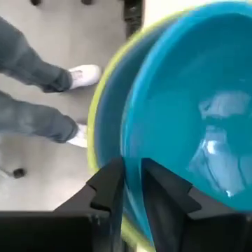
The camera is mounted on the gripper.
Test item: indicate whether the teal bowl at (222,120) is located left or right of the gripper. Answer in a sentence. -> To line up with the teal bowl at (222,120), the gripper must shift right.
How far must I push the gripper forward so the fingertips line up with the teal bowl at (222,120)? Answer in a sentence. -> The approach-axis offset between the TCP and the teal bowl at (222,120) is 2.1 in.
